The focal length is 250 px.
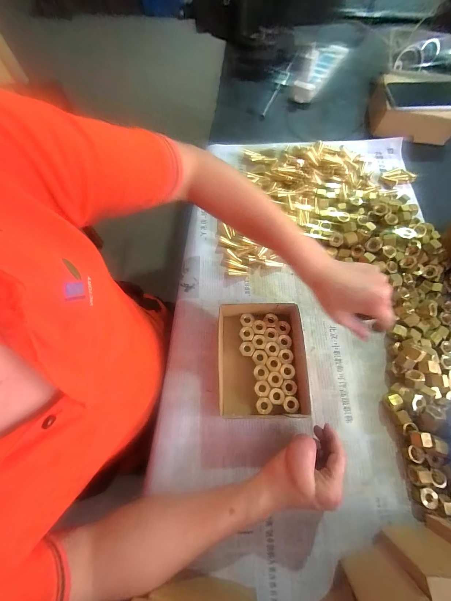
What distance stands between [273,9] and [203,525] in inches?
40.95

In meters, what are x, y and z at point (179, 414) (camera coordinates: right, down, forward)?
(-0.067, 0.168, 0.375)

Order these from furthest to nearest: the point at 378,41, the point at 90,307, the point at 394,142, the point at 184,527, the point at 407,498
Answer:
the point at 378,41 → the point at 394,142 → the point at 407,498 → the point at 184,527 → the point at 90,307

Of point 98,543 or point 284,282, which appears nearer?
point 98,543

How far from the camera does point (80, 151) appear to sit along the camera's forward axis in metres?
0.220

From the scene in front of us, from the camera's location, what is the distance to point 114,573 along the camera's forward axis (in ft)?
0.854

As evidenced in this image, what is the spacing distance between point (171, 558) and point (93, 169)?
40.1 cm

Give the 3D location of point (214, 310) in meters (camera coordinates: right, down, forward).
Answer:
(-0.018, 0.018, 0.428)

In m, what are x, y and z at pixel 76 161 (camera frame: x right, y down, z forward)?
(-0.129, -0.121, 0.221)

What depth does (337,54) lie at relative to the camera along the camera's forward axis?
2.197ft

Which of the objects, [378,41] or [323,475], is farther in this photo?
[378,41]

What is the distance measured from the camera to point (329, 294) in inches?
11.97

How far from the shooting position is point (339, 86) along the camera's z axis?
25.95 inches

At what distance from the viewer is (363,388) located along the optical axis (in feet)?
1.242

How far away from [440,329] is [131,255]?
1300 millimetres

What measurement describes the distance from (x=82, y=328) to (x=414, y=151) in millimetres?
746

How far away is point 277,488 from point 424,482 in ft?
0.648

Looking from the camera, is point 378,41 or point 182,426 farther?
point 378,41

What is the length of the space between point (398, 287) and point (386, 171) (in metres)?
0.288

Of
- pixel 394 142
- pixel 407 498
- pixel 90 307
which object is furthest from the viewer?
pixel 394 142

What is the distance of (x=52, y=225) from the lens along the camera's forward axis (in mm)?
220

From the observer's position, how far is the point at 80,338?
238mm

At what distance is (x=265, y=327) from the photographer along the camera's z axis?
40.2 centimetres
